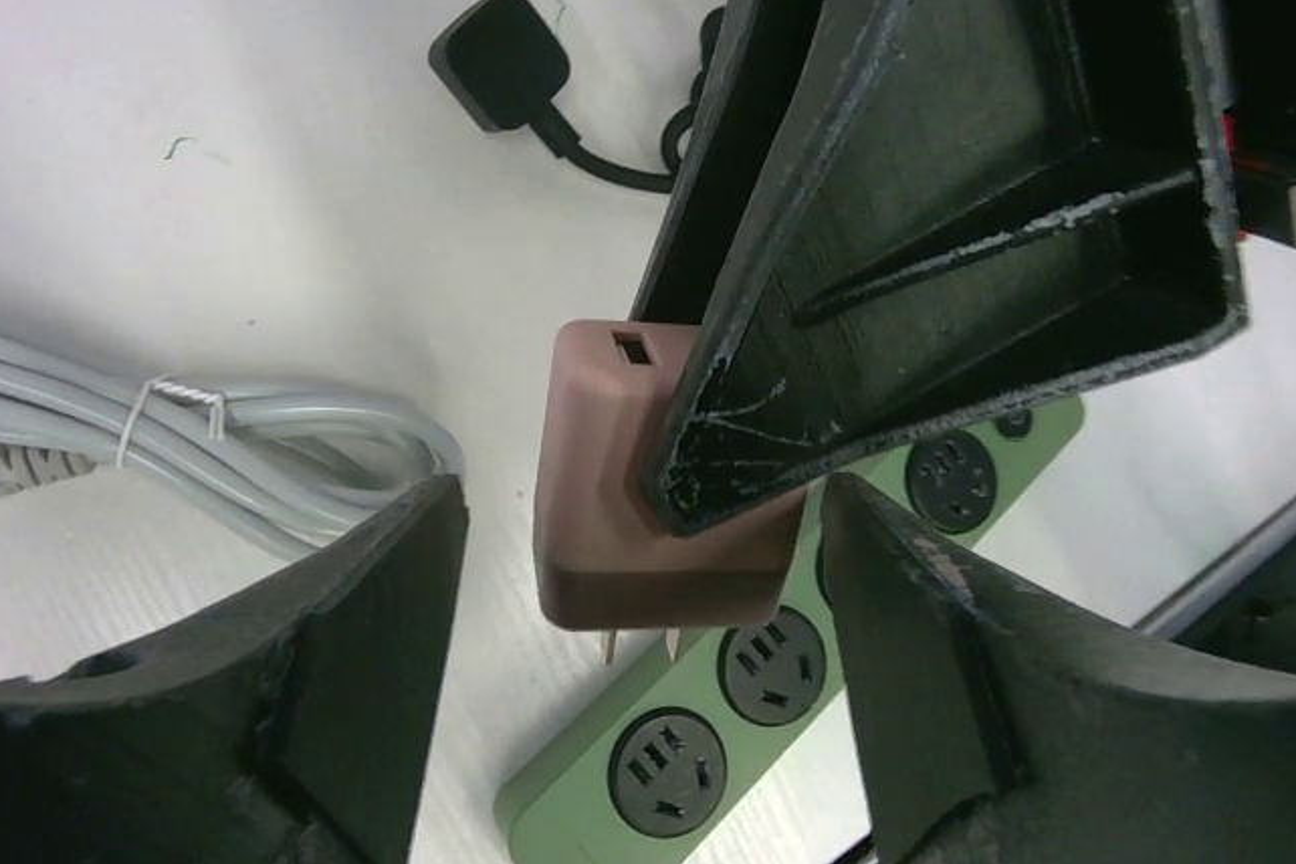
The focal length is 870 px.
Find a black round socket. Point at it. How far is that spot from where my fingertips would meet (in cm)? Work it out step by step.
Where the fingertips would meet: at (641, 494), depth ≈ 14.9 cm
Black round socket: at (667, 756), depth ≈ 25.4 cm
Forward = object depth - fingertip depth = 25.4 - 14.9 = 10.5 cm
Right of the fingertips ≈ 0.6 cm
Down from the fingertips ≈ 9.0 cm
Distance = √(forward² + right² + down²) = √(10.5² + 0.6² + 9.0²) = 13.8 cm
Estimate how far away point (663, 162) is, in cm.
31.0
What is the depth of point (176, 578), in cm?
25.0
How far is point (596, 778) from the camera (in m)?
0.249
